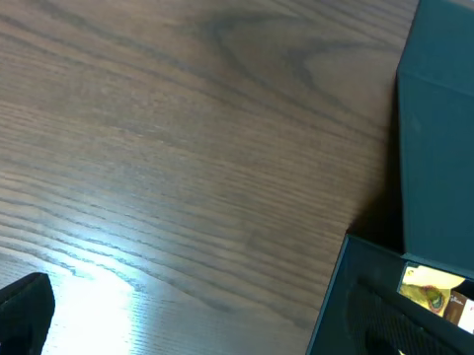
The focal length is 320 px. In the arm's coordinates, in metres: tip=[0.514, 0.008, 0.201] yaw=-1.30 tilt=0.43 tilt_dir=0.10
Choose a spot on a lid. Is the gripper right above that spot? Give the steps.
Lid: at (454, 67)
Where the gripper would land: (177, 206)
Error right in the picture ≈ 0.268 m
Error up in the picture ≈ 0.137 m
Picture right, in the arm's axes = (cos(yaw), sin(yaw)) = (cos(-1.30), sin(-1.30)) = (0.267, -0.964)
Picture up, in the arm's axes = (-sin(yaw), cos(yaw)) = (0.964, 0.267)
Move = error right * picture right + error up * picture up = 0.268 * (0.267, -0.964) + 0.137 * (0.964, 0.267) = (0.204, -0.222) m
Goal = tip + move = (0.514, 0.008) + (0.204, -0.222) = (0.718, -0.214) m
Distance to move = sqrt(0.204^2 + (-0.222)^2) = 0.301 m
Lined up (within 0.02 m)? 0.301 >= 0.02, so no
